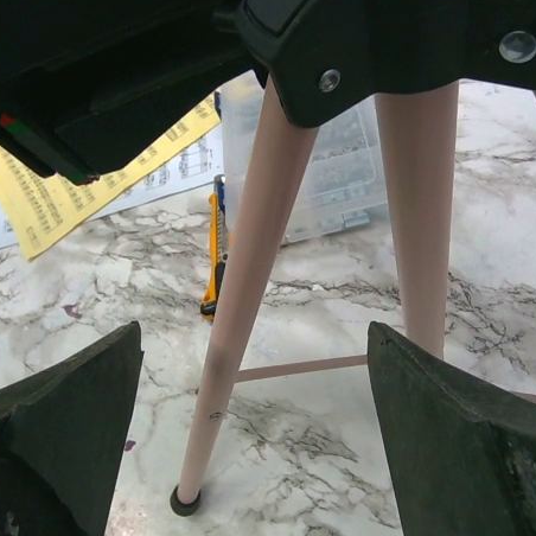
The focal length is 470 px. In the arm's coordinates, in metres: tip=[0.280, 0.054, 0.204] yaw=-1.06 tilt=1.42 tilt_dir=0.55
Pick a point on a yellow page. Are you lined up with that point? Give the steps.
Yellow page: pixel (44, 210)
Spot straight below the gripper: (343, 448)
Offset right in the image: about -0.302 m
Offset up in the image: about 0.267 m
Image right, in the arm's axes = (cos(yaw), sin(yaw)) = (cos(-1.06), sin(-1.06)) = (0.489, -0.872)
Image up, in the arm's axes = (-sin(yaw), cos(yaw)) = (0.872, 0.489)
Move = offset right * image right + offset up * image up = -0.302 * (0.489, -0.872) + 0.267 * (0.872, 0.489) = (0.085, 0.394) m
New position = tip + move = (0.280, 0.054) + (0.085, 0.394) = (0.365, 0.448) m
Length of the move = sqrt(0.085^2 + 0.394^2) = 0.403 m
Lined up (within 0.02 m)? 0.403 >= 0.02, so no
